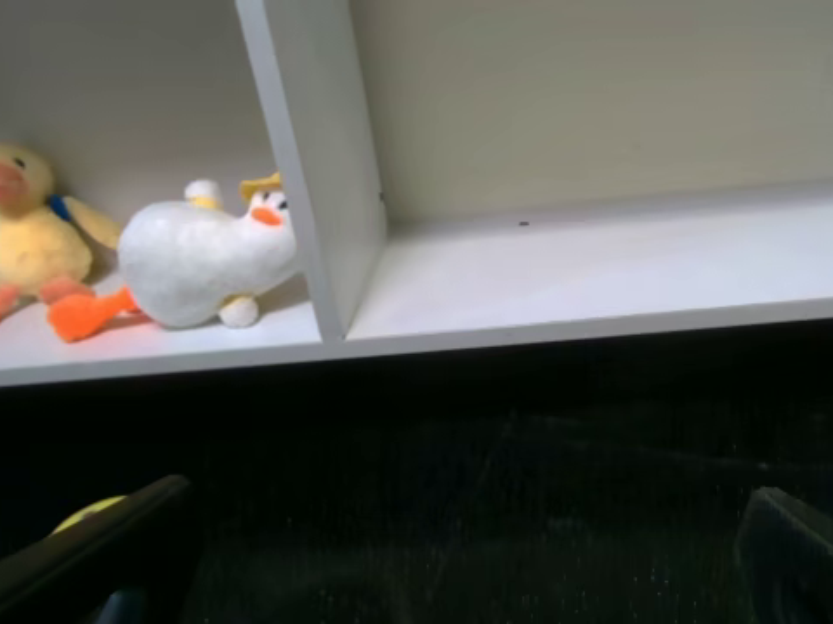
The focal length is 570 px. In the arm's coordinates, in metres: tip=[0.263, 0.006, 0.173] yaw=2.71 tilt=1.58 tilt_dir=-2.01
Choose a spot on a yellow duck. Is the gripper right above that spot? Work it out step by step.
Yellow duck: at (25, 236)
Going straight down, the gripper lands: below the picture
Gap right in the picture ≈ -0.324 m
Gap up in the picture ≈ 0.300 m
Picture right, in the arm's axes = (cos(yaw), sin(yaw)) = (cos(2.71), sin(2.71)) = (-0.908, 0.418)
Picture up, in the arm's axes = (-sin(yaw), cos(yaw)) = (-0.418, -0.908)
Move = gap right * picture right + gap up * picture up = -0.324 * (-0.908, 0.418) + 0.300 * (-0.418, -0.908) = (0.169, -0.408) m
Goal = tip + move = (0.263, 0.006) + (0.169, -0.408) = (0.432, -0.402) m
Length of the move = sqrt(0.169^2 + (-0.408)^2) = 0.442 m
Lined up (within 0.02 m)? 0.442 >= 0.02, so no
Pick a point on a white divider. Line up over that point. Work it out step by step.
White divider: at (297, 32)
Going straight down, the gripper lands: below the picture
Gap right in the picture ≈ -0.079 m
Gap up in the picture ≈ 0.238 m
Picture right, in the arm's axes = (cos(yaw), sin(yaw)) = (cos(2.71), sin(2.71)) = (-0.908, 0.418)
Picture up, in the arm's axes = (-sin(yaw), cos(yaw)) = (-0.418, -0.908)
Move = gap right * picture right + gap up * picture up = -0.079 * (-0.908, 0.418) + 0.238 * (-0.418, -0.908) = (-0.028, -0.249) m
Goal = tip + move = (0.263, 0.006) + (-0.028, -0.249) = (0.235, -0.243) m
Length of the move = sqrt((-0.028)^2 + (-0.249)^2) = 0.251 m
Already lined up (within 0.02 m)? 0.251 >= 0.02, so no
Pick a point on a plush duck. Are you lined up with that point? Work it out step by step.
Plush duck: at (205, 259)
Going straight down, the gripper lands: below the picture
Gap right in the picture ≈ -0.157 m
Gap up in the picture ≈ 0.222 m
Picture right, in the arm's axes = (cos(yaw), sin(yaw)) = (cos(2.71), sin(2.71)) = (-0.908, 0.418)
Picture up, in the arm's axes = (-sin(yaw), cos(yaw)) = (-0.418, -0.908)
Move = gap right * picture right + gap up * picture up = -0.157 * (-0.908, 0.418) + 0.222 * (-0.418, -0.908) = (0.050, -0.267) m
Goal = tip + move = (0.263, 0.006) + (0.050, -0.267) = (0.313, -0.261) m
Length of the move = sqrt(0.050^2 + (-0.267)^2) = 0.272 m
Lined up (within 0.02 m)? 0.272 >= 0.02, so no
